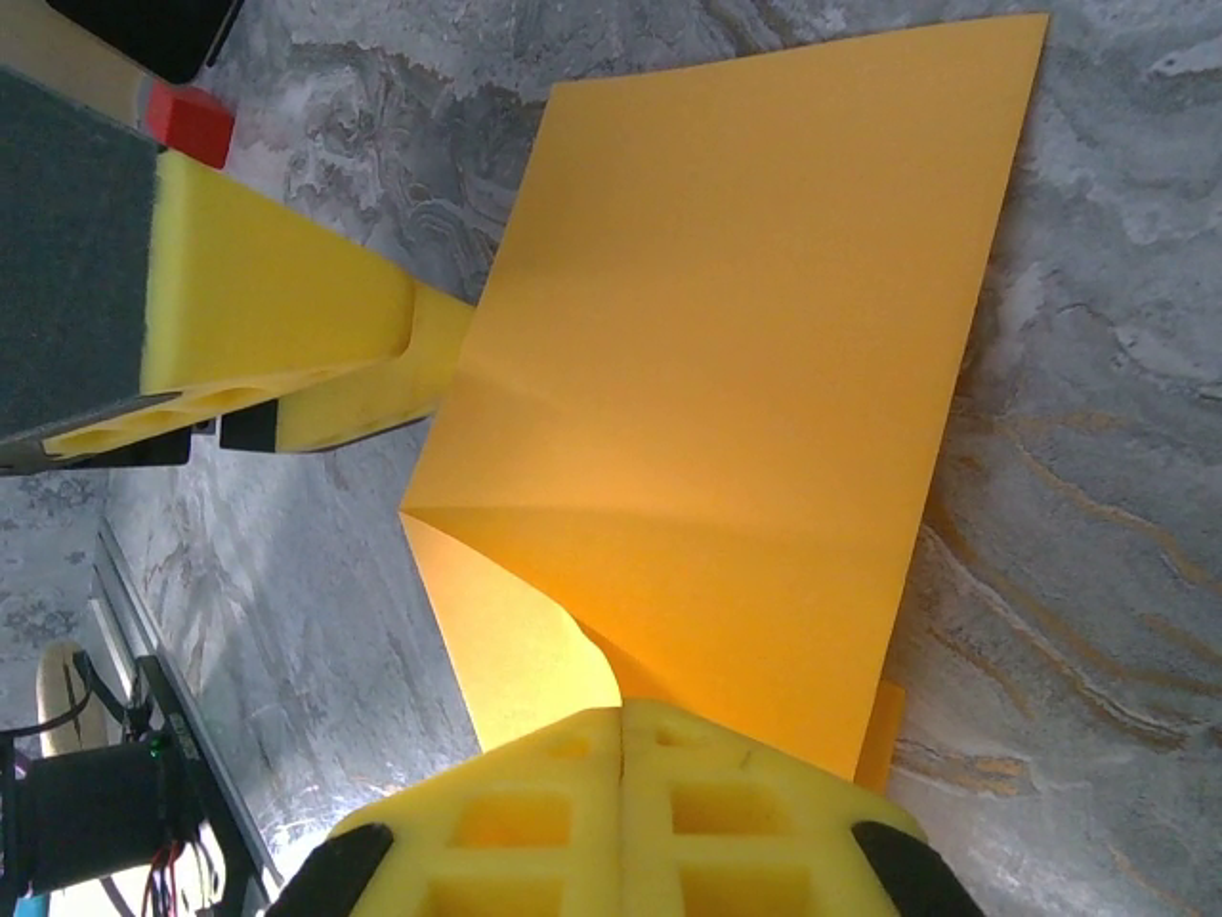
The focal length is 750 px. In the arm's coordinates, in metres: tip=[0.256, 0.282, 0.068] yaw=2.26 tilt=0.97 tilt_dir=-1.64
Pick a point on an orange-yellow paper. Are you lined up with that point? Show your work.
Orange-yellow paper: pixel (680, 449)
Going straight down, the gripper lands at: (791, 704)
Gap right in the image: about -0.019 m
Gap up in the image: about 0.044 m
Image right, in the arm's axes = (cos(yaw), sin(yaw)) = (cos(2.26), sin(2.26)) = (-0.636, 0.772)
Image up, in the arm's axes = (-sin(yaw), cos(yaw)) = (-0.772, -0.636)
Move = gap right * image right + gap up * image up = -0.019 * (-0.636, 0.772) + 0.044 * (-0.772, -0.636) = (-0.022, -0.043) m
Goal = tip + move = (0.256, 0.282) + (-0.022, -0.043) = (0.234, 0.239) m
Distance to move = sqrt((-0.022)^2 + (-0.043)^2) = 0.048 m
Lined up (within 0.02 m)? 0.048 >= 0.02, so no
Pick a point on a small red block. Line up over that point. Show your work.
Small red block: pixel (184, 115)
Going straight down, the gripper lands at: (791, 704)
Gap right in the image: about -0.337 m
Gap up in the image: about 0.264 m
Image right, in the arm's axes = (cos(yaw), sin(yaw)) = (cos(2.26), sin(2.26)) = (-0.636, 0.772)
Image up, in the arm's axes = (-sin(yaw), cos(yaw)) = (-0.772, -0.636)
Move = gap right * image right + gap up * image up = -0.337 * (-0.636, 0.772) + 0.264 * (-0.772, -0.636) = (0.011, -0.428) m
Goal = tip + move = (0.256, 0.282) + (0.011, -0.428) = (0.267, -0.146) m
Distance to move = sqrt(0.011^2 + (-0.428)^2) = 0.428 m
Lined up already (within 0.02 m)? 0.428 >= 0.02, so no
